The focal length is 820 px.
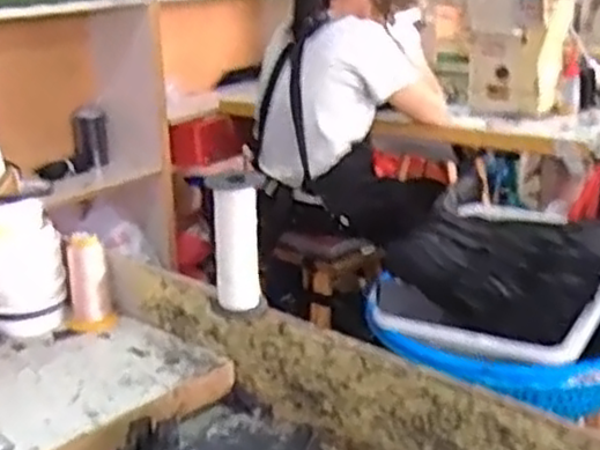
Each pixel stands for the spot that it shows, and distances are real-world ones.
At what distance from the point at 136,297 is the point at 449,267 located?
2.204 feet

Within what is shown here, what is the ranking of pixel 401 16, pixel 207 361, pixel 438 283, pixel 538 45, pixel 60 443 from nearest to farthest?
1. pixel 60 443
2. pixel 207 361
3. pixel 438 283
4. pixel 538 45
5. pixel 401 16

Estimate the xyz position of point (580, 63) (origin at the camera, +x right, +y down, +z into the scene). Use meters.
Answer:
(0.713, -0.412, 2.160)

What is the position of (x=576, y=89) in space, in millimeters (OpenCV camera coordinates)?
(699, -343, 2152)

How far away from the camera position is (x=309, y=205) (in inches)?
81.54

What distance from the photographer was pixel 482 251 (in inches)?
61.05

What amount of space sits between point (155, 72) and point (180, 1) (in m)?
0.284

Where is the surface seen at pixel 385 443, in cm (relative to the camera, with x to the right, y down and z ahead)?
(8.1, 20.7, 78.2)

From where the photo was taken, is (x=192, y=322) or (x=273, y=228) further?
(x=273, y=228)

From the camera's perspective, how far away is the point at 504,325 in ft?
4.825

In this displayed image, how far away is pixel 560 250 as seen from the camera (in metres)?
1.522

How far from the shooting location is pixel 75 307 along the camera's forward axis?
99.8 cm

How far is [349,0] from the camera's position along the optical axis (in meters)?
2.035

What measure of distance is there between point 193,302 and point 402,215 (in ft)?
4.395

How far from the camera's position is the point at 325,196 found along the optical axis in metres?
2.059

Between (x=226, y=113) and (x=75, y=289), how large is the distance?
162.0cm

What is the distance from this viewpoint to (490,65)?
209.6cm

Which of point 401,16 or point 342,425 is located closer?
point 342,425

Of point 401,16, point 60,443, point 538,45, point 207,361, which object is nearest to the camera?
point 60,443

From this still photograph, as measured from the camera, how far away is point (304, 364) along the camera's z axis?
32.39 inches

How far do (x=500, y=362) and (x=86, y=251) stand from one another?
2.447 ft

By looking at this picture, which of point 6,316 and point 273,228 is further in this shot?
point 273,228

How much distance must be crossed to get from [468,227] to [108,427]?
37.82 inches
